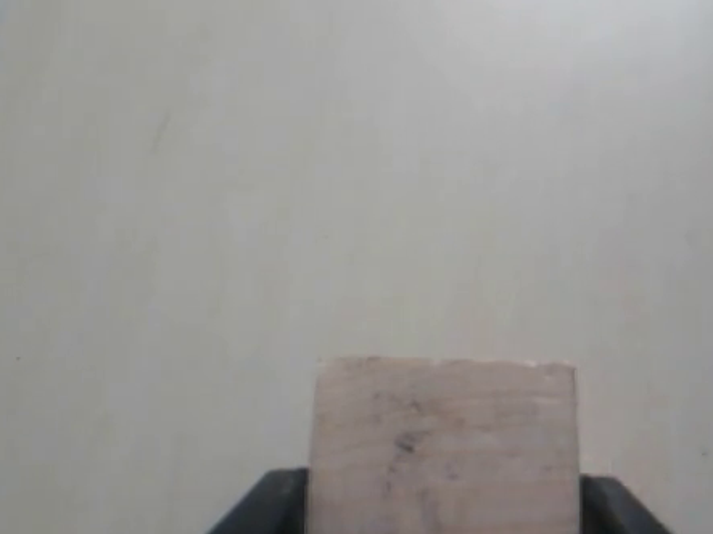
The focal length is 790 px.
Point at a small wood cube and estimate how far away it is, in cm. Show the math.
Position in the image: (441, 513)
Opposite edges: (307, 491), (578, 496)
Span in the image = √((578 − 307)² + (496 − 491)²) = 271 px
Real span ≈ 3.8 cm
Depth = focal length × real span / span in the image = 790 × 3.8 / 271 = 11.1 cm
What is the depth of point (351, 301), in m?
0.427
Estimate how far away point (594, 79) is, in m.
0.464
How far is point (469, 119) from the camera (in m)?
0.465
